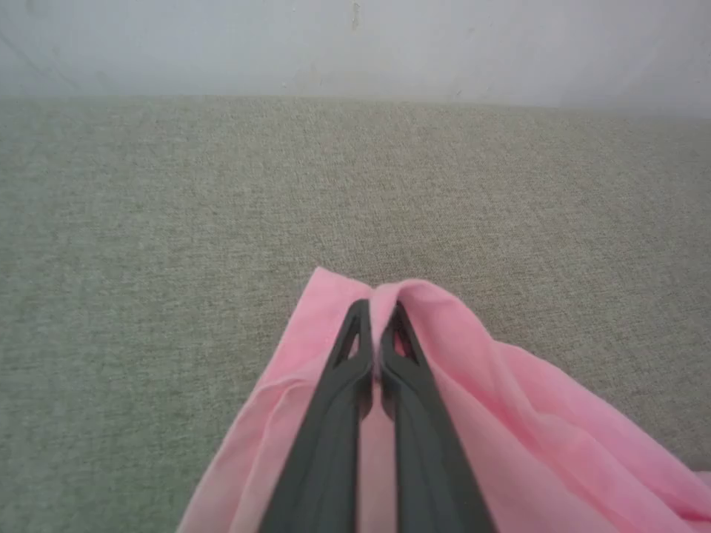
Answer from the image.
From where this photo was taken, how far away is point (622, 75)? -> 15.0 inches.
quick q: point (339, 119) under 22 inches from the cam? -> Yes.
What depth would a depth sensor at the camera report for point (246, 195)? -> 7.1 inches.
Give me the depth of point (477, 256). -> 7.0 inches.
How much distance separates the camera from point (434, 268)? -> 6.7 inches.
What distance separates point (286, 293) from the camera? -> 5.9 inches.
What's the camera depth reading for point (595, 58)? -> 14.2 inches.
